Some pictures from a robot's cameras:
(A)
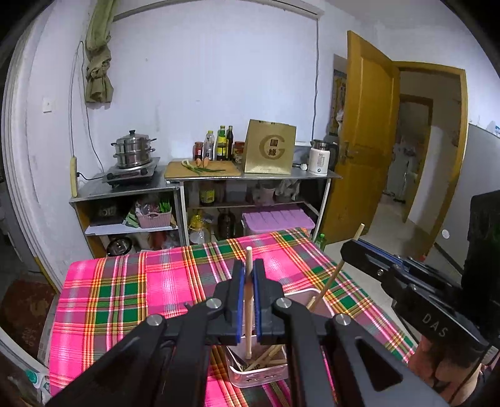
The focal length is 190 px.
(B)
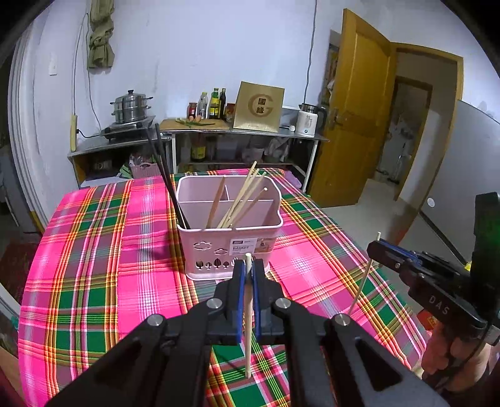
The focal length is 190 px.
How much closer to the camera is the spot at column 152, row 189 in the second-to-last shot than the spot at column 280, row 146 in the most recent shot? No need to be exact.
566 millimeters.

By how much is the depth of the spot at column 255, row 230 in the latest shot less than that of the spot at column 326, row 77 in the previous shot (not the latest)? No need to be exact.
1035 millimeters.

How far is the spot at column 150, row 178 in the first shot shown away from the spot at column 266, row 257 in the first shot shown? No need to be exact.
796 millimeters.

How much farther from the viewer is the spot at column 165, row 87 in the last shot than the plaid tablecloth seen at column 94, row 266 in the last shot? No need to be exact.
869 millimeters.

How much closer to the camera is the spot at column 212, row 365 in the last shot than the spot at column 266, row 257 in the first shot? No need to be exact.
339 millimeters.

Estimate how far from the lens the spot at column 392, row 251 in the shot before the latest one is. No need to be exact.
1671 millimeters.

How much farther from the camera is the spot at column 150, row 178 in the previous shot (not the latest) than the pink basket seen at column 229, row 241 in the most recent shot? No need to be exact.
696 millimeters.

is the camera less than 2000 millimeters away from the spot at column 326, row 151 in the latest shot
Yes.

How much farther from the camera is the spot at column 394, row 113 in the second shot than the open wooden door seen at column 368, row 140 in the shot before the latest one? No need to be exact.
1032 millimeters.

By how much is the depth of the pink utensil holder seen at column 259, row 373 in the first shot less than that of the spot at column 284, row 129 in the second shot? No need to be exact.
1105 millimeters.

